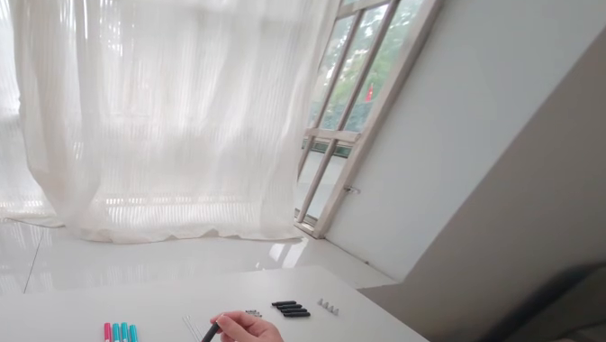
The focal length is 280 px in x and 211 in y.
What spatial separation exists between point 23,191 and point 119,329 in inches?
29.79

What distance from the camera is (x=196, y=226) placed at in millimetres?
889

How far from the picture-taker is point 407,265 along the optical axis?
87.2 cm

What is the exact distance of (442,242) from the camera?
0.853m

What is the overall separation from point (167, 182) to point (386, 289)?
2.473 ft

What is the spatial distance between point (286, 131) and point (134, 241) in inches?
28.14

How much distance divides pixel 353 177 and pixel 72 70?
2.867ft

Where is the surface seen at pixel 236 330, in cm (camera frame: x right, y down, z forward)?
(-6.4, 25.6, 31.4)

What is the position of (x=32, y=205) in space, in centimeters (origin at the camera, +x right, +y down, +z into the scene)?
(-87.2, 12.4, 69.2)

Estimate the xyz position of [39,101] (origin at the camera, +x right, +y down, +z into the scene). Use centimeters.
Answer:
(-64.8, -27.3, 59.1)

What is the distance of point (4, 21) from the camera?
0.552m

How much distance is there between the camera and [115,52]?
718 millimetres

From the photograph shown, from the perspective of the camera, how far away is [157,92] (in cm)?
80.6

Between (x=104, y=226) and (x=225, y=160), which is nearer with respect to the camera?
(x=104, y=226)

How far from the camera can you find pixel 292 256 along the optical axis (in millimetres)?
1167

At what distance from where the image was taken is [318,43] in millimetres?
1051

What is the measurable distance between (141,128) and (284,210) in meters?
0.619

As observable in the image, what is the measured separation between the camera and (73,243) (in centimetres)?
82.6

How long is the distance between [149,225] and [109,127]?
42.6 cm

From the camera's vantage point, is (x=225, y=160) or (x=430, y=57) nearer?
(x=430, y=57)
